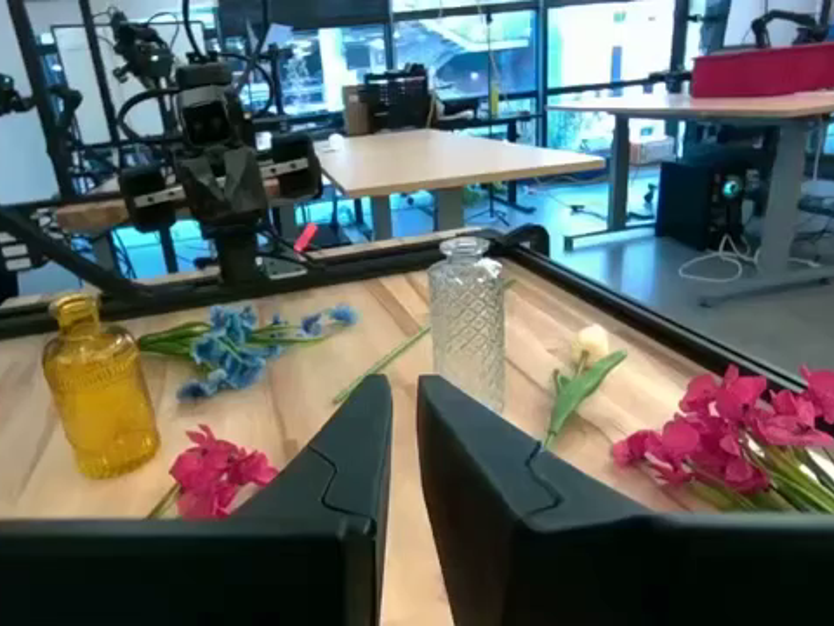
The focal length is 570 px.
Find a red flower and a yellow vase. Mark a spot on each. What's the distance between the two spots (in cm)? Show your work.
Red flower: at (833, 397), depth ≈ 33.1 cm
Yellow vase: at (91, 357), depth ≈ 38.0 cm
Gap in the image plane ≈ 46.4 cm
Depth gap = 38.0 - 33.1 = 4.9 cm
Straight-line distance = √(gap in the image plane² + depth gap²) = √(46.4² + 4.9²) = 46.7 cm
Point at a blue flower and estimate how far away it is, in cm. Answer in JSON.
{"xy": [341, 313], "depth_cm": 64.5}
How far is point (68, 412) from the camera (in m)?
0.388
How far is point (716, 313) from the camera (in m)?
2.447
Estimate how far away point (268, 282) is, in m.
0.743
